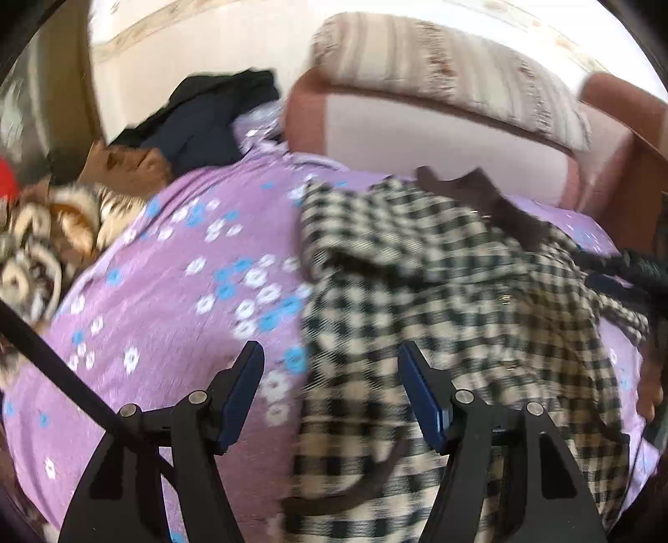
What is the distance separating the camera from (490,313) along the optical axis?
224 millimetres

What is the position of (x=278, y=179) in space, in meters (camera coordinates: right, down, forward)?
(-0.099, -0.180, 0.437)

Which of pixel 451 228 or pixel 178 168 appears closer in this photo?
pixel 451 228

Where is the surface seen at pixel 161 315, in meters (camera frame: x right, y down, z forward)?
(-0.183, 0.039, 0.228)

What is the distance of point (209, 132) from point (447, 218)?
46.0 centimetres

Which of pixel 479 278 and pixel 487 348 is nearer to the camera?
pixel 487 348

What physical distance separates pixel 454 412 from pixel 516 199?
606 mm

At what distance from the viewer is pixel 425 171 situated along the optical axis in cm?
41.4

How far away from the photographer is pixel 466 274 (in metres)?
0.237

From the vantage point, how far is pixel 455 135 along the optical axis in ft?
1.426

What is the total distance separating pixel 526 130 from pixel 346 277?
1.838 feet

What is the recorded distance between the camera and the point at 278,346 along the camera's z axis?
219mm

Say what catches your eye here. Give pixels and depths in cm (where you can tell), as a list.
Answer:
- brown patterned blanket (45,233)
- pink padded headboard (439,125): 42.8 cm
- black-and-cream checked coat (439,317): 22.2 cm
- purple flowered bed cover (175,292): 25.1 cm

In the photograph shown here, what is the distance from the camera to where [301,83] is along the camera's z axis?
1.525ft

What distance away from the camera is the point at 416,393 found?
0.284 ft

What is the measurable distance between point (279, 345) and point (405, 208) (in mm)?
206

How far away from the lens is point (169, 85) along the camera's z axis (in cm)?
58.0
